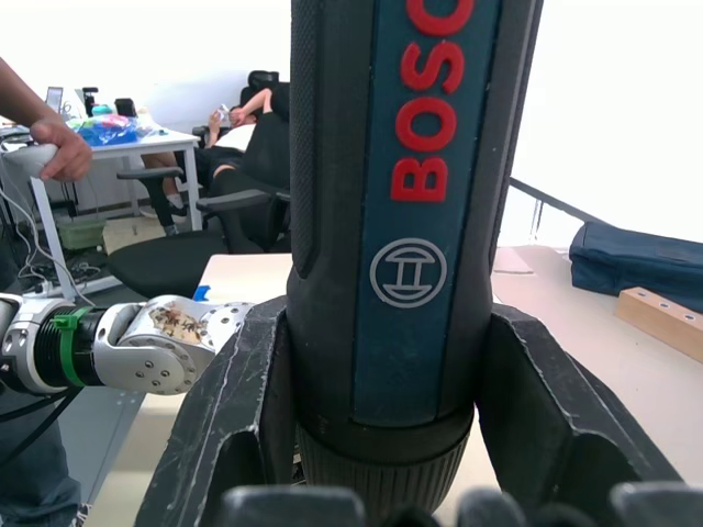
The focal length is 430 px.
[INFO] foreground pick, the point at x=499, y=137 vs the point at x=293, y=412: The point at x=499, y=137
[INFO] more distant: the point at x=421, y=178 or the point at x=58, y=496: The point at x=58, y=496
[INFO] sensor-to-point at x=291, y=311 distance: 7.5 cm
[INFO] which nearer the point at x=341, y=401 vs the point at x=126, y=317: The point at x=341, y=401
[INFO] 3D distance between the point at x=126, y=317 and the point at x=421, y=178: 29.6 cm
